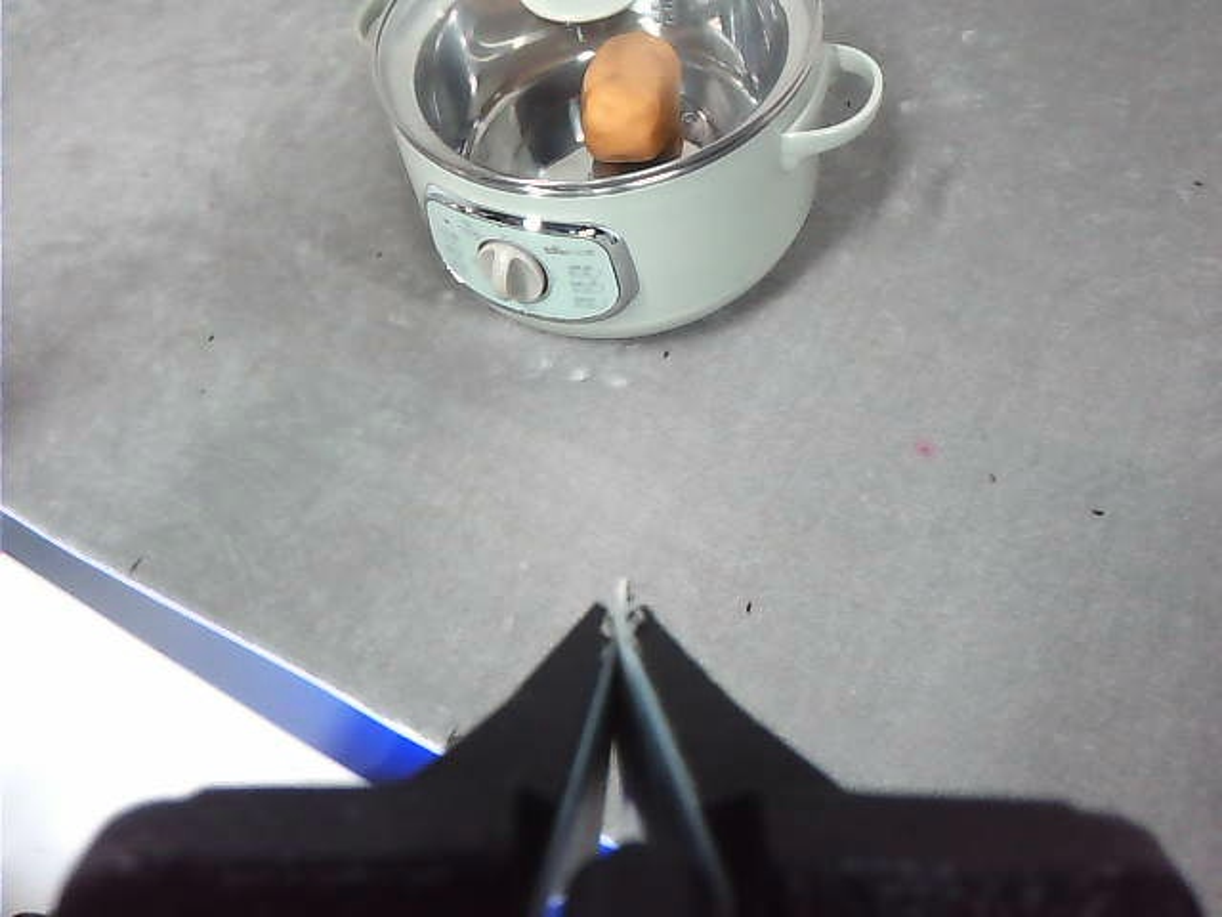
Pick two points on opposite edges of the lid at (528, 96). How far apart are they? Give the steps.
Actual span: about 21.8 cm
Edges: (382, 96), (791, 96)
Span in pixels = 791 - 382 = 409 px
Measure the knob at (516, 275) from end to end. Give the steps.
Actual span: about 4.0 cm
Edges: (484, 243), (539, 298)
Span in pixels = sqrt((539 - 484)^2 + (298 - 243)^2) = 78 px
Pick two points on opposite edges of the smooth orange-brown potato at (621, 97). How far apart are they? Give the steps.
Actual span: about 5.7 cm
Edges: (583, 97), (678, 97)
Span in pixels = 678 - 583 = 95 px
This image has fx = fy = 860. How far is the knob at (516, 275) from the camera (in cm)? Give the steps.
Depth = focal length * actual span / span in pixels = 860 * 4.0 / 78 = 44.1 cm
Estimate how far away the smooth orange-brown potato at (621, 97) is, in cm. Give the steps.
Depth = focal length * actual span / span in pixels = 860 * 5.7 / 95 = 51.6 cm
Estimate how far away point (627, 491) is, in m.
0.479
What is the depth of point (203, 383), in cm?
54.7
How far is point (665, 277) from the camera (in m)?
0.460
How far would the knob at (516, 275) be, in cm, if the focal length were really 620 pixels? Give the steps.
Depth = focal length * actual span / span in pixels = 620 * 4.0 / 78 = 31.8 cm
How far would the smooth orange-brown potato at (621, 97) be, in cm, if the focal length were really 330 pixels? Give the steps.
Depth = focal length * actual span / span in pixels = 330 * 5.7 / 95 = 19.8 cm
